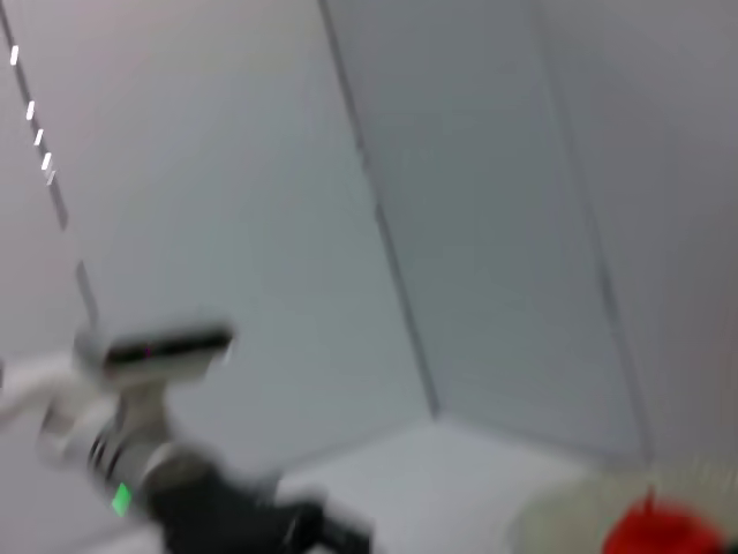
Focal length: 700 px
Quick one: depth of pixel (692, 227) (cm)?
54.2 cm.

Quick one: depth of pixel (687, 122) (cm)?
52.2 cm.

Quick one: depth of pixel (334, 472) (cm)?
89.9 cm.

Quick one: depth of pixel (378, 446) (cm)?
96.3 cm.

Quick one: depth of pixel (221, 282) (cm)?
90.3 cm.

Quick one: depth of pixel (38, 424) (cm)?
82.4 cm.

